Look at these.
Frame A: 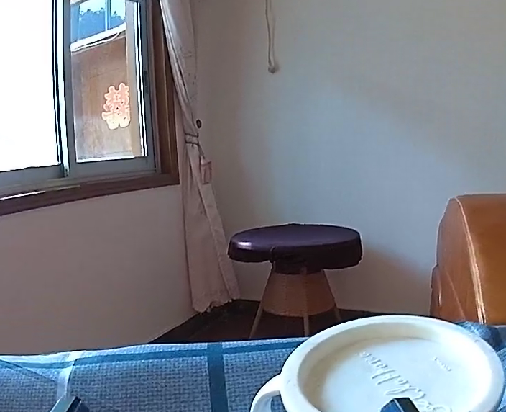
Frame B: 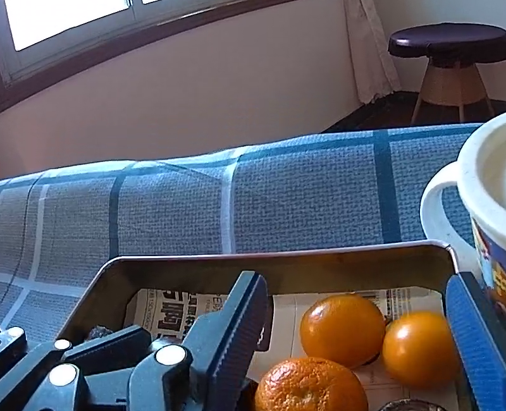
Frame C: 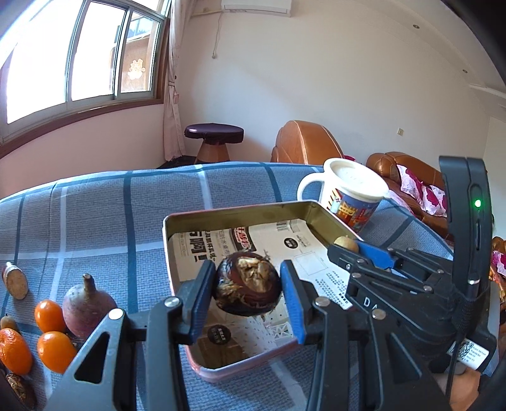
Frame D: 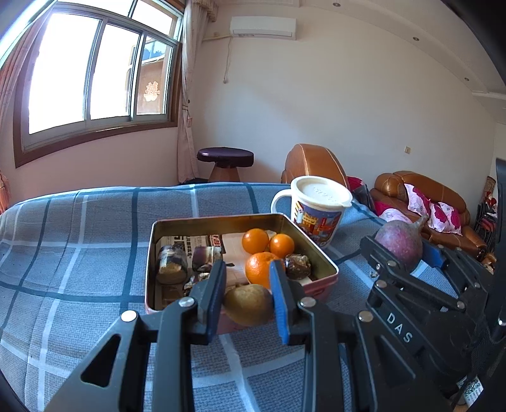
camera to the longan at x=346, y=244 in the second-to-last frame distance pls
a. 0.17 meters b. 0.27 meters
a.
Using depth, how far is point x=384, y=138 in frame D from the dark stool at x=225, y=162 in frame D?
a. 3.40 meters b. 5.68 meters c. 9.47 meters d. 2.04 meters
d.
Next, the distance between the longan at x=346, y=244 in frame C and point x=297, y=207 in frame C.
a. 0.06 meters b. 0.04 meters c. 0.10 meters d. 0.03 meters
c.
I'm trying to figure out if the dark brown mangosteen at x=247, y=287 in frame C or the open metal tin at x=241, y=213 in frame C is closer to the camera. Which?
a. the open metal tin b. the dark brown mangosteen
b.
